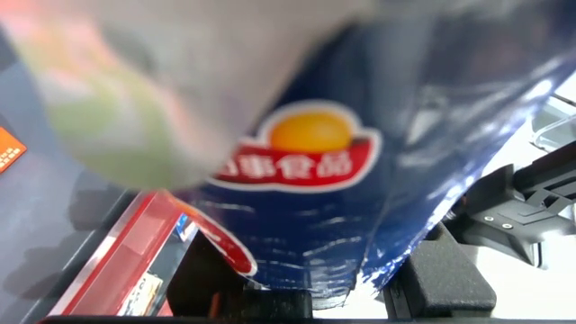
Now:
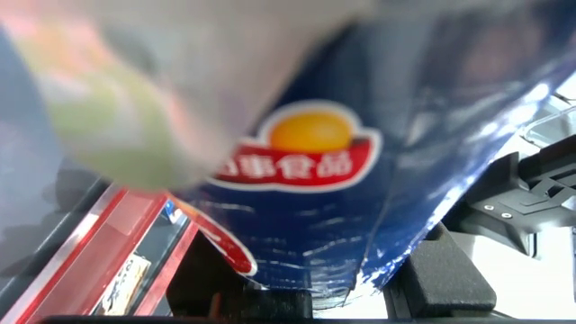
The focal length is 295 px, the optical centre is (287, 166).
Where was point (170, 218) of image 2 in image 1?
[181, 236]
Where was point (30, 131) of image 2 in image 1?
[53, 159]
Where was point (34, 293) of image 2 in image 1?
[58, 313]
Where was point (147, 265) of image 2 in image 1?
[159, 283]
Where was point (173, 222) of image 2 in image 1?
[183, 240]
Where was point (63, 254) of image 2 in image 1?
[84, 275]
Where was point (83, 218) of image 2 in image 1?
[102, 240]
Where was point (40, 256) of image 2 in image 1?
[66, 274]
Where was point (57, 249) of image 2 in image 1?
[79, 270]
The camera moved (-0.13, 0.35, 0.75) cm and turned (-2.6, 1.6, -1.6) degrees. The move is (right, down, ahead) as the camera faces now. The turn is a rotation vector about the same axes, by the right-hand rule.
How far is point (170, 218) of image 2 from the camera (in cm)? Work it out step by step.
In image 1: (181, 236)
Lens distortion: small
Corrected for the turn = (181, 236) rotated by (2.6, -1.6, 1.6) degrees = (171, 220)
Disparity in y = 220 - 218 = 2 px, too small to triangulate
Estimated depth ~ 50.5 cm
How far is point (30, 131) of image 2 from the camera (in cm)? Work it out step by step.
In image 1: (53, 159)
Lens distortion: small
Corrected for the turn = (53, 159) rotated by (2.6, -1.6, 1.6) degrees = (39, 138)
Disparity in x = 39 - 30 = 9 px, too small to triangulate
Estimated depth ~ 15.8 cm
